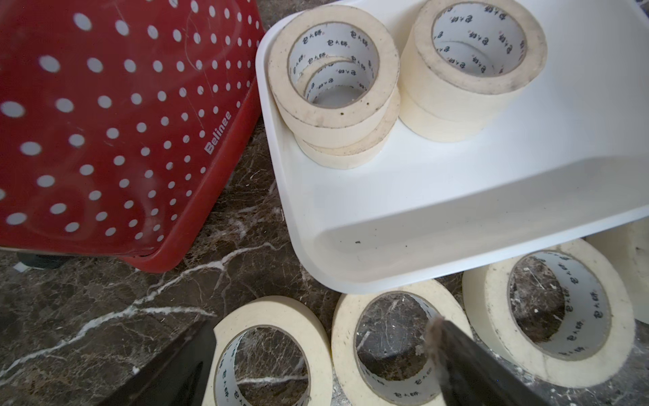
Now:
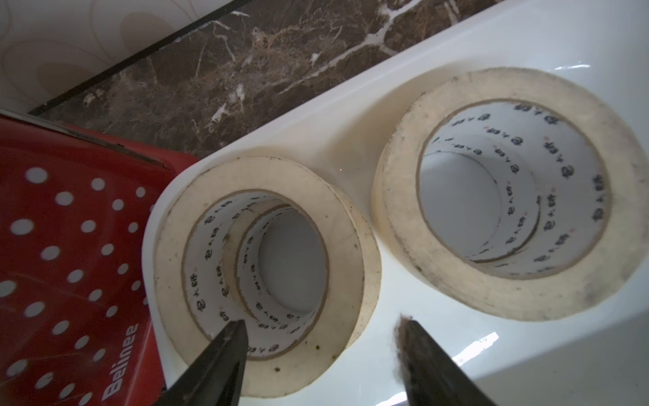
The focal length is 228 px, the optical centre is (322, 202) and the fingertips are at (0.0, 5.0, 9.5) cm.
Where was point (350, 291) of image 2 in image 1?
[390, 77]
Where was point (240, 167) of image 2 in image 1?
[332, 9]
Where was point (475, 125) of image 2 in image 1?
[463, 27]
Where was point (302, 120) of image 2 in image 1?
out of view
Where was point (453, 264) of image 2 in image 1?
[447, 67]
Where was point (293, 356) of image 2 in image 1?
[352, 107]
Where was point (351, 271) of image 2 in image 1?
[391, 67]
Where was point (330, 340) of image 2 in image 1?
[375, 100]
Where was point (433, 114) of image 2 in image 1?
[443, 2]
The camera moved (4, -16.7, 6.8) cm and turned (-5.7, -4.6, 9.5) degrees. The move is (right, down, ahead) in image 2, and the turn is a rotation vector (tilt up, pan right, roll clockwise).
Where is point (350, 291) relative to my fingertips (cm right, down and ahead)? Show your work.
In image 1: (390, 77)
Lens distortion: small
Corrected for the turn = (390, 77) rotated by (5.7, 4.6, -9.5) degrees = (390, 30)
Parallax in y = 30 - 291 = -261 px
Pixels from centre = 30 - 202 = -172 px
Depth = (focal length · move down - pixels from centre · move ahead) / parallax = (228 · (-16.7) - (-172) · 6.8) / (-261) = (-3807.6 - (-1169.6)) / (-261) = -2638 / (-261) = 10.1 cm
Right of the camera ≈ 1.3 cm
Down from the camera ≈ 3.7 cm
From the fingertips = (right, down, depth) - fingertips = (1.3, 3.7, 10.1) - (0.0, 5.0, 9.5) = (1.3, -1.3, 0.6) cm
Would closing now pinch that exact spot? maybe
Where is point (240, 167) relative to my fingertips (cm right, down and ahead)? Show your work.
In image 1: (332, 9)
Lens distortion: small, but non-square pixels can throw off triangulation
Estimated depth ≈ 12.1 cm
Right of the camera ≈ -4.3 cm
Down from the camera ≈ -1.7 cm
From the fingertips = (right, down, depth) - fingertips = (-4.3, -1.7, 12.1) - (0.0, 5.0, 9.5) = (-4.3, -6.7, 2.6) cm
Would closing now pinch that exact spot? no
